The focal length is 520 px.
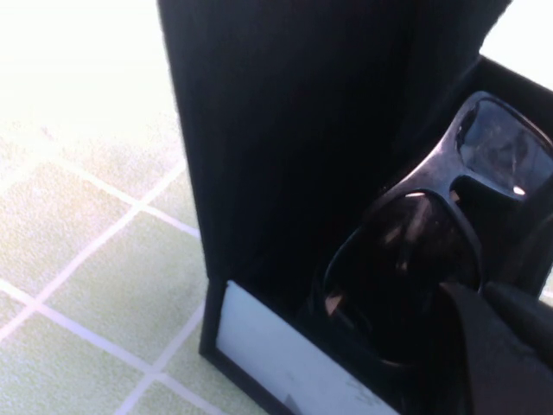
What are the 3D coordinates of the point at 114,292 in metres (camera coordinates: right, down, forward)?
(-0.047, 0.022, 0.156)

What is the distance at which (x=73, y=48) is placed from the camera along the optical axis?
232mm

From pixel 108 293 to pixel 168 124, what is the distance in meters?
0.082

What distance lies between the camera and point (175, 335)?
150 millimetres

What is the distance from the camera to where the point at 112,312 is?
0.498 feet

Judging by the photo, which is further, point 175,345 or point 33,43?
point 33,43

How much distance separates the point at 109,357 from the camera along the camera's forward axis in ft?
0.469

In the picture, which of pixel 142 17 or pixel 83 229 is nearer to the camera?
pixel 83 229

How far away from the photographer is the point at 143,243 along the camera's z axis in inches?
6.68

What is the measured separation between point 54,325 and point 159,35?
15.8 cm

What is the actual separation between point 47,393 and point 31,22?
0.584ft

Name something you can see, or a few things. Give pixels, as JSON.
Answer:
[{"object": "black glasses", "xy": [406, 258]}]

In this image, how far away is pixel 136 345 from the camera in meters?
0.146

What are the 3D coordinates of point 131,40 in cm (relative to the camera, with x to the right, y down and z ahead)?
(-6.6, -8.3, 24.5)

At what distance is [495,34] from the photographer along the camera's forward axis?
319 mm

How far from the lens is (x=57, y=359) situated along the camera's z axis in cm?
14.0

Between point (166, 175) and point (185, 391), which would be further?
point (166, 175)

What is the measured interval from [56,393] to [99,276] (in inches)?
1.44
